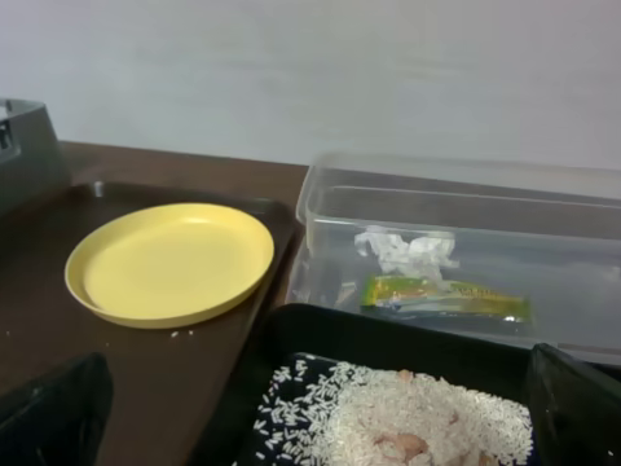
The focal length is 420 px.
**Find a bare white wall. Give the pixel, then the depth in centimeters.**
column 351, row 65, 53.5 cm

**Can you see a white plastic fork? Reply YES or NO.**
NO

